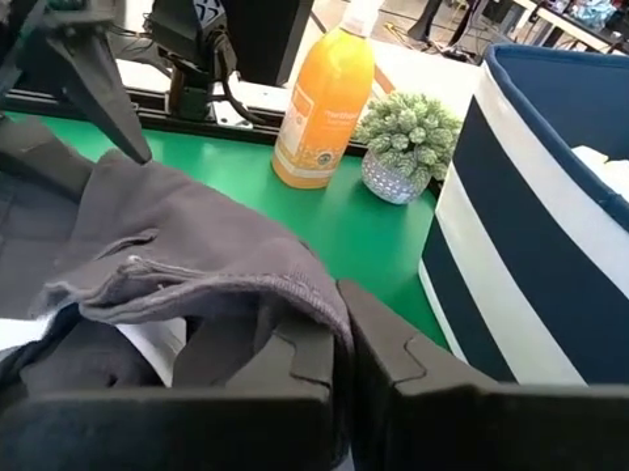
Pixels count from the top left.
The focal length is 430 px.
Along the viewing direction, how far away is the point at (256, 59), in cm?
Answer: about 245 centimeters
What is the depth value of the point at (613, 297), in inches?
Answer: about 9 inches
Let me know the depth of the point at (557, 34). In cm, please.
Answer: about 312 centimeters
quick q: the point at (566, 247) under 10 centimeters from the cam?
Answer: no
